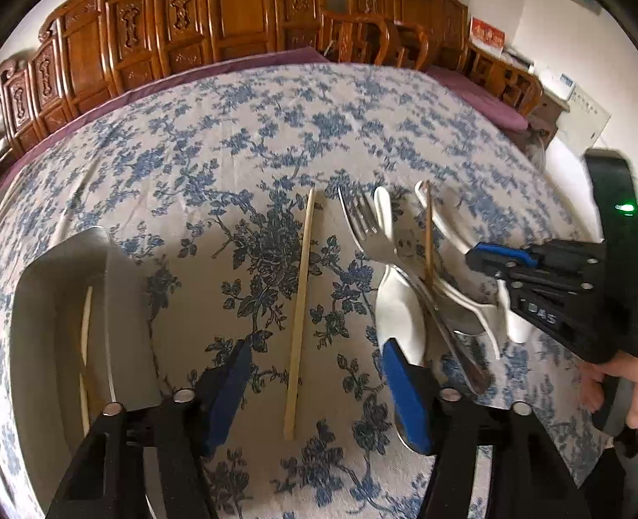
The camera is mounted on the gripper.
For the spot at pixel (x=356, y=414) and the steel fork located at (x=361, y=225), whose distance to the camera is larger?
steel fork located at (x=361, y=225)
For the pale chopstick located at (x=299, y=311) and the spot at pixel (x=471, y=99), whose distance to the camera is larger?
spot at pixel (x=471, y=99)
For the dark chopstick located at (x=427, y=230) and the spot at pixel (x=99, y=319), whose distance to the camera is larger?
dark chopstick located at (x=427, y=230)
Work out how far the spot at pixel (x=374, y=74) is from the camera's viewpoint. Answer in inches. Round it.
17
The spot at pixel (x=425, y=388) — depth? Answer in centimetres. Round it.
8
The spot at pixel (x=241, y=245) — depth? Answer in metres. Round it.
0.19
